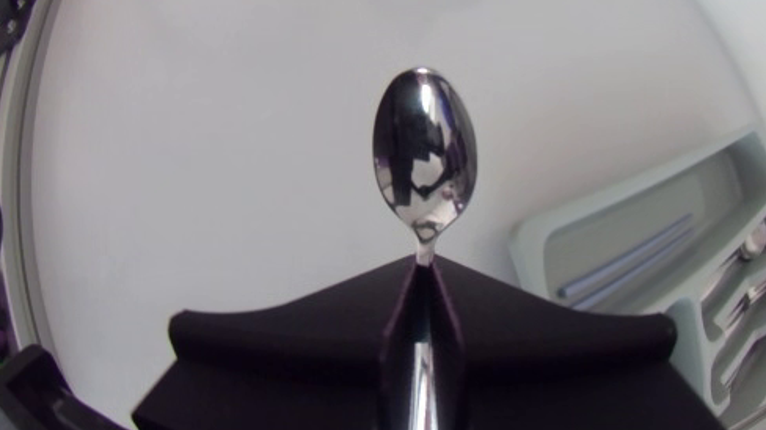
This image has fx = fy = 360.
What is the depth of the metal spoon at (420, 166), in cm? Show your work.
Physical size ~ 2.6 cm
Edges: (374, 166), (476, 166)
Apparent size = 476 - 374 = 102 px
Distance = focal length * physical size / apparent size = 360 * 2.6 / 102 = 9.2 cm
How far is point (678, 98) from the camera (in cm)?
32.2
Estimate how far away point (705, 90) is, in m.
0.353
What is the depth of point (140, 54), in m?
0.189
